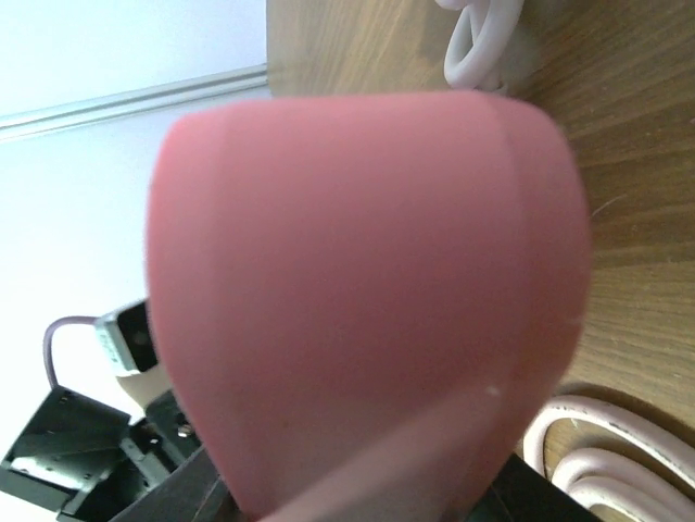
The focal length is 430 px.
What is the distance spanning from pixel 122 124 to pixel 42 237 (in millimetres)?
217

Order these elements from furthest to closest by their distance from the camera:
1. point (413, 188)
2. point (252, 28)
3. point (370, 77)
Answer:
1. point (252, 28)
2. point (370, 77)
3. point (413, 188)

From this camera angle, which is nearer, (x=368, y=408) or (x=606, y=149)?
(x=368, y=408)

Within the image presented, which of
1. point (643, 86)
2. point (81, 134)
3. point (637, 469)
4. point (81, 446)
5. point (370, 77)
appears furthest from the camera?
point (81, 134)

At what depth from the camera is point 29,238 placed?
2.153 feet

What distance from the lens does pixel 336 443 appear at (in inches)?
2.15

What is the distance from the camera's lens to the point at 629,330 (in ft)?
0.35

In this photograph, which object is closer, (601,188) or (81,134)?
(601,188)

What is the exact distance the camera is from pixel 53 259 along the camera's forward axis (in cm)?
66.3

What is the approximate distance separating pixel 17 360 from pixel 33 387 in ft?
0.16

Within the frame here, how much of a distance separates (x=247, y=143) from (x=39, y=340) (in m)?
0.78

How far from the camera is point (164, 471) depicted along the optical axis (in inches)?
9.42

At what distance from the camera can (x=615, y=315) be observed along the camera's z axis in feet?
0.36

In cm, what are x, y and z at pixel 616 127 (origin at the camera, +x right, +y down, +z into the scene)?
(6.1, -3.1, 9.5)

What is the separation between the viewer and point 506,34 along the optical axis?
0.363ft

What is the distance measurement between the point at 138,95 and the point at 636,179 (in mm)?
742

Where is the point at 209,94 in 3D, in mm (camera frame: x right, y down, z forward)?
(-233, -280, 702)

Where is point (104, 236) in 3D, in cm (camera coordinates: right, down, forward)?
(-39.3, -4.2, 67.8)

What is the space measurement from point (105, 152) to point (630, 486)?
771mm

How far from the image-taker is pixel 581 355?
0.425ft

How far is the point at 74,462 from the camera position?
0.932 feet

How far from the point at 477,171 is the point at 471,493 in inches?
1.92

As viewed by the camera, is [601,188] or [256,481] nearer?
[256,481]
